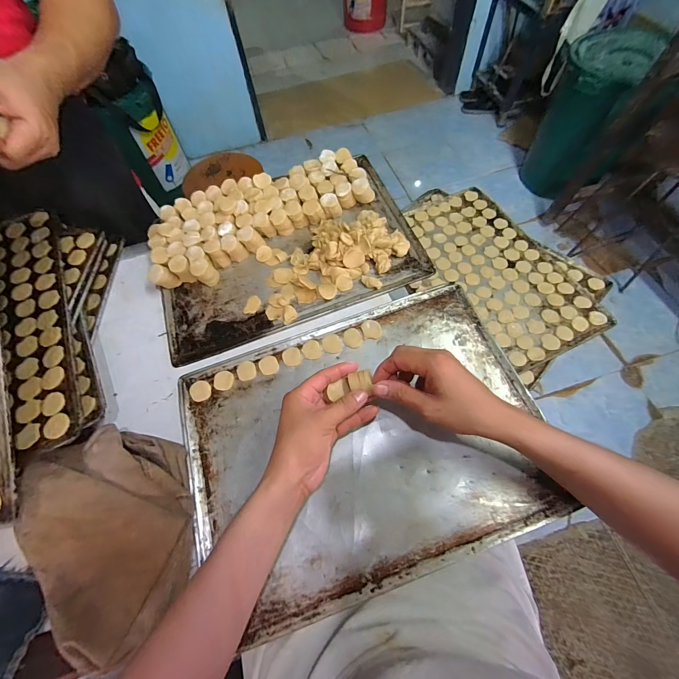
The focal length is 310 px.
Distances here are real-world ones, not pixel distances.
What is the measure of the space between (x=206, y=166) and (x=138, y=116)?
66.9 cm

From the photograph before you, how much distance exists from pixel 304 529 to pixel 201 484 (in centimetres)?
14.6

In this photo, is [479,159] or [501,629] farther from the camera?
[479,159]

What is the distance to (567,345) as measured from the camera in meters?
0.583

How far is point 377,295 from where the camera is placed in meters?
0.510

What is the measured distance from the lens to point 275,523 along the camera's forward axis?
0.296 meters

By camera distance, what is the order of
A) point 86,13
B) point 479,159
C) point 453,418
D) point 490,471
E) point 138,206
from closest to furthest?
point 453,418 → point 490,471 → point 86,13 → point 138,206 → point 479,159

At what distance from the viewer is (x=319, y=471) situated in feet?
1.069

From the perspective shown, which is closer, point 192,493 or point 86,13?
point 192,493

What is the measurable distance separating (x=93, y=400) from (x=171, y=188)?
1643 mm

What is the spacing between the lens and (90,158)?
0.586 metres

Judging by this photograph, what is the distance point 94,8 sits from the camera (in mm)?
451

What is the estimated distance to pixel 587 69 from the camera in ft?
3.920

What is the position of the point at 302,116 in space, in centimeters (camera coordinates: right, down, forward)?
(-25.2, -151.8, 209.6)

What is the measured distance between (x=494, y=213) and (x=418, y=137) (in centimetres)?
157.5

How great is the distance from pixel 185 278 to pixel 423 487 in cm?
50.4

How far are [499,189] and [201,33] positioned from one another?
177.1 centimetres

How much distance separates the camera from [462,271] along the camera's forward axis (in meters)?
0.673

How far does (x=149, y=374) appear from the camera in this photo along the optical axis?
480 mm

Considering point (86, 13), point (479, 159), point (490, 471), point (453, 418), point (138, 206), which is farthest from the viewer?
point (479, 159)

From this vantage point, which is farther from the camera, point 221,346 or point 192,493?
point 221,346

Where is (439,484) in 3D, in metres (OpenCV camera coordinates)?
(0.124, 0.179, 0.379)

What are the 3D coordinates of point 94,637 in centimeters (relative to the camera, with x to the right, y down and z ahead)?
(-26.0, 31.5, 32.6)
